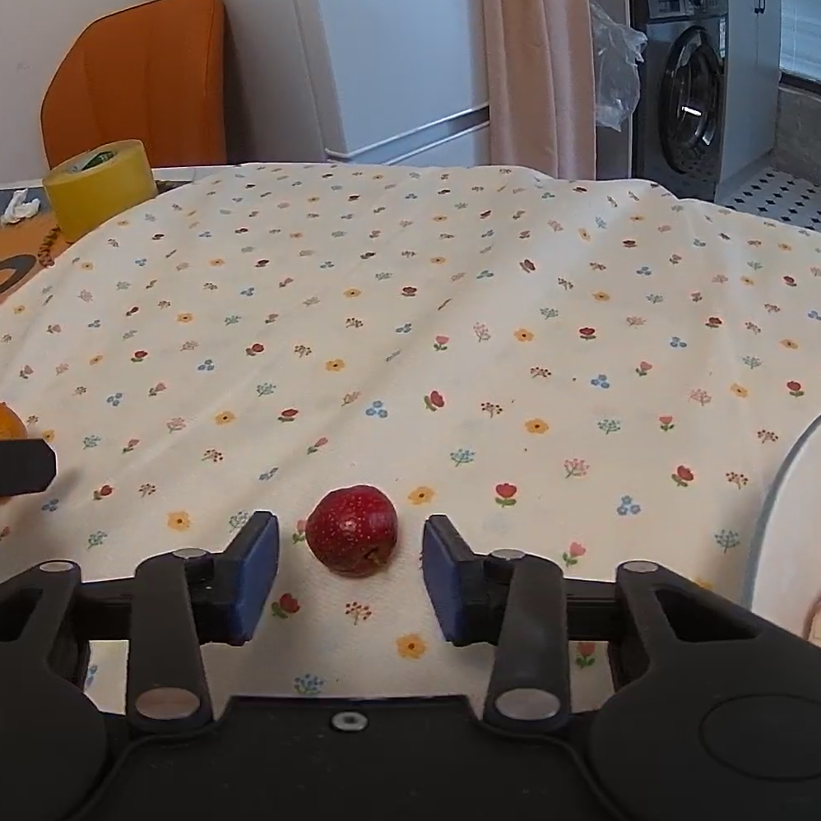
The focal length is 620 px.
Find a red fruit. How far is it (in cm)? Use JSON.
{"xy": [352, 526], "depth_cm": 16.0}
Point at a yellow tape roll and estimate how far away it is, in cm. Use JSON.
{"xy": [105, 180], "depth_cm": 38.3}
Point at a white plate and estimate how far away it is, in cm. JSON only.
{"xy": [818, 514], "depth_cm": 11.8}
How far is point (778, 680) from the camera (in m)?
0.050
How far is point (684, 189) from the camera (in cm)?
155.5
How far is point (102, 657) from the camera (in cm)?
14.7
